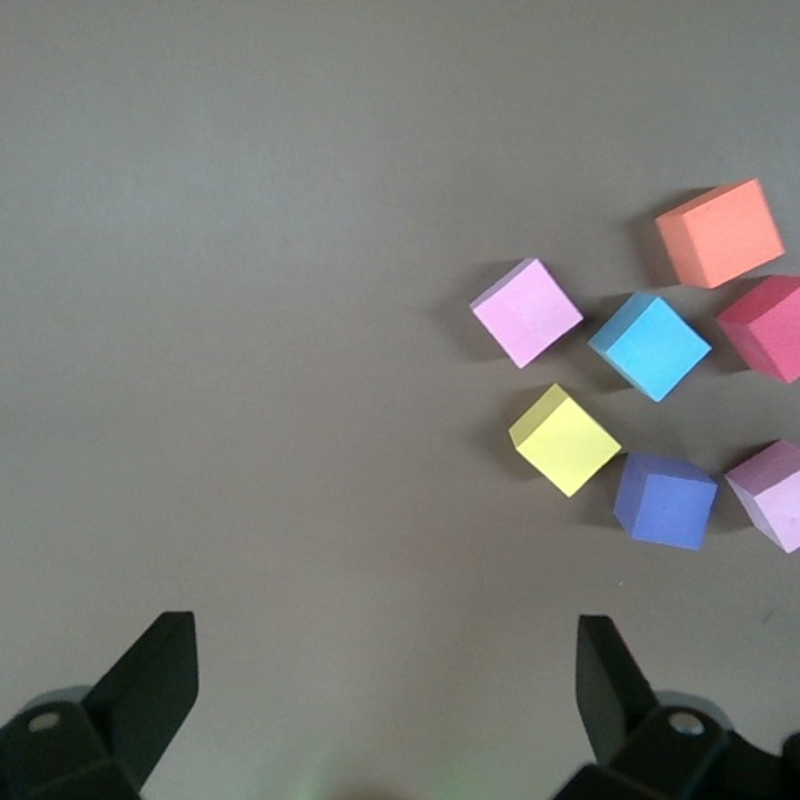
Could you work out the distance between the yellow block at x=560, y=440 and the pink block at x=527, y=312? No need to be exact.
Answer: about 11 centimetres
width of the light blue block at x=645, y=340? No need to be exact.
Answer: about 7 centimetres
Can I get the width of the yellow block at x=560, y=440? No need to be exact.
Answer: about 8 centimetres
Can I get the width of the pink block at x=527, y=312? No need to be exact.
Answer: about 6 centimetres
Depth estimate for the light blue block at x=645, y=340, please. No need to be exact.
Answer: about 51 centimetres
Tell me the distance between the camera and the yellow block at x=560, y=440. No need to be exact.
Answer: about 53 centimetres
